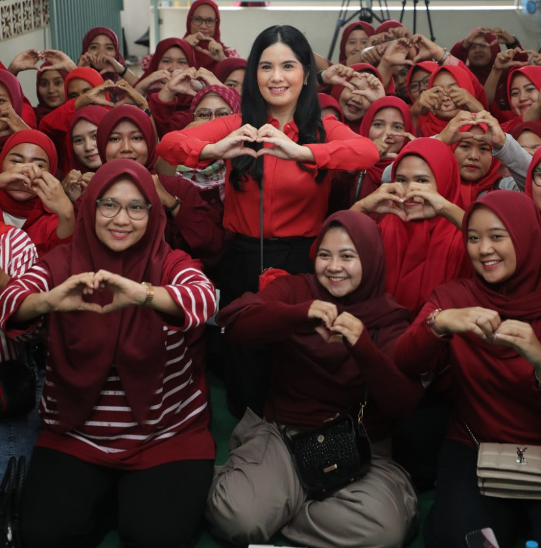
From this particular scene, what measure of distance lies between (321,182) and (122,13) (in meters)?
7.51

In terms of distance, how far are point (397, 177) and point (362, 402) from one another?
1.03m

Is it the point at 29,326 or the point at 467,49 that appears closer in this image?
the point at 29,326

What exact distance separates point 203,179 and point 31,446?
5.10 ft

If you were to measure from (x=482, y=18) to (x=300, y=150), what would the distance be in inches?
270

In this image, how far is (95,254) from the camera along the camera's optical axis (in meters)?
2.78

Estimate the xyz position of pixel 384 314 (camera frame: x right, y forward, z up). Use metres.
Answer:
(0.40, 2.86, -0.14)

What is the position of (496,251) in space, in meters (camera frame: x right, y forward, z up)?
(0.74, 2.69, 0.07)

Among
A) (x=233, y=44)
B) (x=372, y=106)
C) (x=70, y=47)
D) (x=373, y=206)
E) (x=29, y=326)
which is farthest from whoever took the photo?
(x=233, y=44)

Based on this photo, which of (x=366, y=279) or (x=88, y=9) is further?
(x=88, y=9)

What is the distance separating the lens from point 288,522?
280cm

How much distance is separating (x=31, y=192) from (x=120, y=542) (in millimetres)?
1484

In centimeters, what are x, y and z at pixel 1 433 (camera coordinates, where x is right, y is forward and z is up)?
(-97, 296, -57)

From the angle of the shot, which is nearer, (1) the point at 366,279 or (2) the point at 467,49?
(1) the point at 366,279

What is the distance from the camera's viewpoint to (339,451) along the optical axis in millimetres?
2730

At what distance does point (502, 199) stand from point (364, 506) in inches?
43.0

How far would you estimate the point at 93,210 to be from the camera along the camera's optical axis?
2766mm

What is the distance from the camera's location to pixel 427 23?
9141 mm

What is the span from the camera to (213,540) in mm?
2816

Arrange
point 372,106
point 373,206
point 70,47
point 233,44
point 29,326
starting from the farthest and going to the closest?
point 233,44, point 70,47, point 372,106, point 373,206, point 29,326

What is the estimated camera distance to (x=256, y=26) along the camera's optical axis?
9.45m

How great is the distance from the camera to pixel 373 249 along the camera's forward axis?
113 inches

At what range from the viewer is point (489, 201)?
8.87ft
